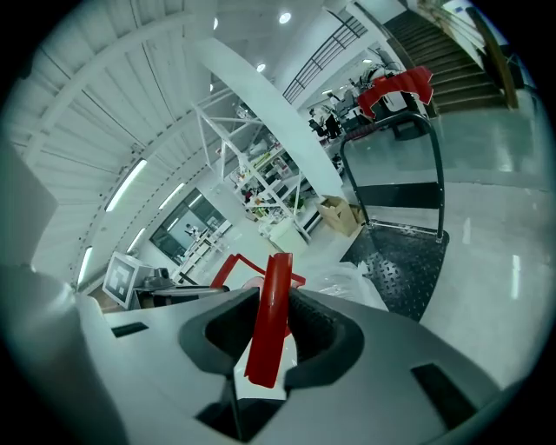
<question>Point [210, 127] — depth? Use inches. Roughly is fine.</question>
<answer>51 inches</answer>
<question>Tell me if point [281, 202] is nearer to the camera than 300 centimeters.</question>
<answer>yep</answer>
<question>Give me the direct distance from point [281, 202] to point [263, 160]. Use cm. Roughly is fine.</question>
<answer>47 centimeters</answer>
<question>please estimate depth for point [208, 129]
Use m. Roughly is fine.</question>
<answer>1.29 meters</answer>
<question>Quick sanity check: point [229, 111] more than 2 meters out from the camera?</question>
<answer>nope</answer>
